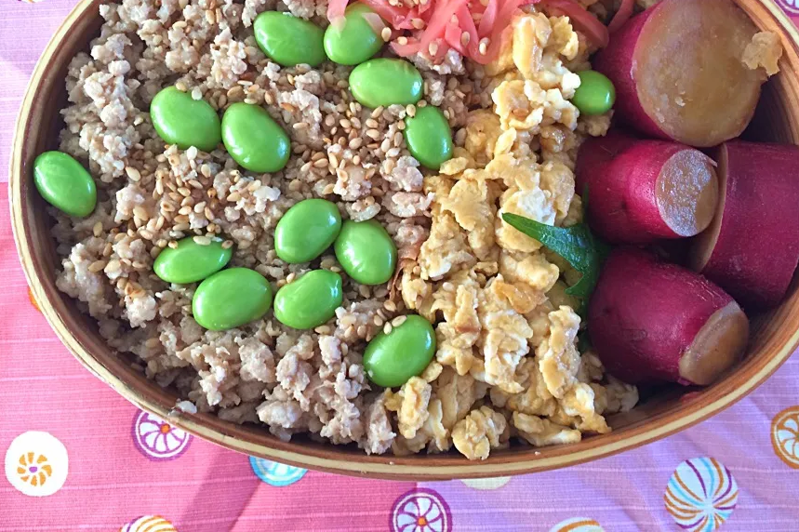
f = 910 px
Question: In three-dimensional space, how far apart are the sweet potato slice seen at x=685, y=69 and the green edamame bean seen at x=231, y=299?
[A] 4 inches [B] 16 inches [C] 8 inches
Answer: A

